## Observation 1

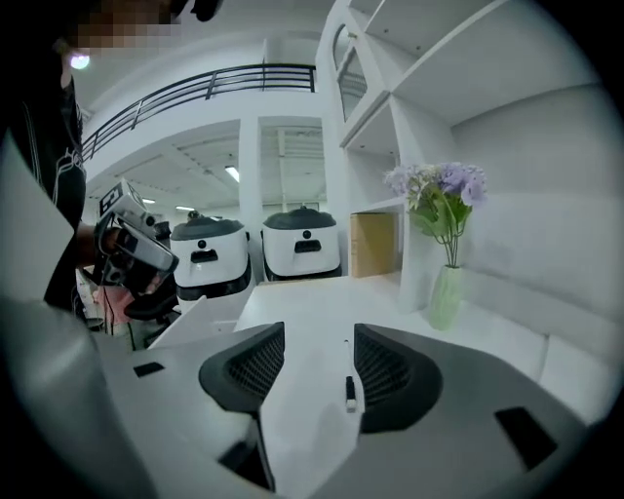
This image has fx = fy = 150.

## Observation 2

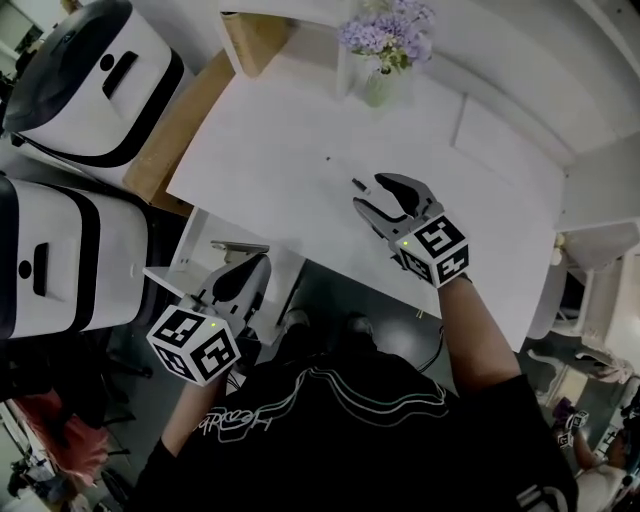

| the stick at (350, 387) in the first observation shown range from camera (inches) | 5.8 |
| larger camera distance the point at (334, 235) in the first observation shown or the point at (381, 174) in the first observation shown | point at (334, 235) in the first observation shown |
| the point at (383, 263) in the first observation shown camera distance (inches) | 20.3 |
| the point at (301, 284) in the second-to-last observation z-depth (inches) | 20.7 |
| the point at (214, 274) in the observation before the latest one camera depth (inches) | 32.6 |
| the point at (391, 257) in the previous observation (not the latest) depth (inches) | 20.3 |
